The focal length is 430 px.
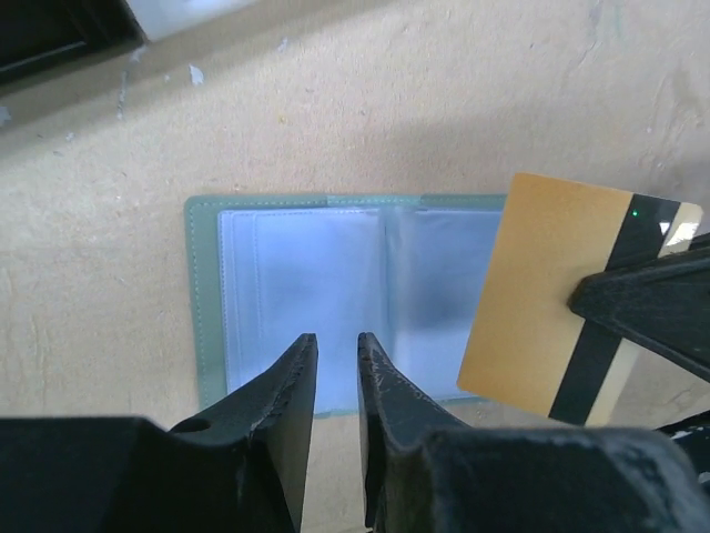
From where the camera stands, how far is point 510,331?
15.0cm

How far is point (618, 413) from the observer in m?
0.251

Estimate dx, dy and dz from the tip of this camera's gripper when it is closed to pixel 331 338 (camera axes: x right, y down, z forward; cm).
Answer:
(-0.5, 0.6, 5.1)

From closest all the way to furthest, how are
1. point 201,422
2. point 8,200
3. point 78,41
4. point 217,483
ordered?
point 217,483
point 201,422
point 78,41
point 8,200

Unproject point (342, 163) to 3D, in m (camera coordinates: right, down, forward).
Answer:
(-0.008, -0.047, 0.189)

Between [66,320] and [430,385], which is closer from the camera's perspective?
[66,320]

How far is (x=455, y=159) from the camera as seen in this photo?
0.660ft

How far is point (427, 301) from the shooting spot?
0.206m

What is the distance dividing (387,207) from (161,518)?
16.8 centimetres

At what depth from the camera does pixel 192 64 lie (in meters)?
0.169

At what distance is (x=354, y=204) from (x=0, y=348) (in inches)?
6.07

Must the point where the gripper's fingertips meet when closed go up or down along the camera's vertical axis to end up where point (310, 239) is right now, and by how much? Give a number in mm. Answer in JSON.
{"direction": "up", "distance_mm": 38}

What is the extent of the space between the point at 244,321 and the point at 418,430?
0.134 metres

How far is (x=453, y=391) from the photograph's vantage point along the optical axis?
218mm

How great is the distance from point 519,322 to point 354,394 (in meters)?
0.093

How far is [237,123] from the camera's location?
17.7 cm

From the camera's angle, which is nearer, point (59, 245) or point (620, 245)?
point (620, 245)

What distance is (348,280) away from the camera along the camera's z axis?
196 millimetres

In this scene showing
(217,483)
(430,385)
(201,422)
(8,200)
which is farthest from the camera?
(430,385)

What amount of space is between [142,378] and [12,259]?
0.223 ft

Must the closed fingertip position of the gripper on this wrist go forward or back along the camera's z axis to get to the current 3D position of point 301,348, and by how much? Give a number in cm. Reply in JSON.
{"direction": "back", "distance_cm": 2.3}

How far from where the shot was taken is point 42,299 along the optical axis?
0.170 m

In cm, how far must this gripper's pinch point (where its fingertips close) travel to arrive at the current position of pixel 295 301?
5.0

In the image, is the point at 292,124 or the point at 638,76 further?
the point at 638,76

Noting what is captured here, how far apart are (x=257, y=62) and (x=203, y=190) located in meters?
0.057

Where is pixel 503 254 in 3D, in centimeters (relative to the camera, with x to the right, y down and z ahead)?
(4.8, -0.5, 14.6)

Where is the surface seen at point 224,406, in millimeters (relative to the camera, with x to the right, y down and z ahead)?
(-26, 26, 83)
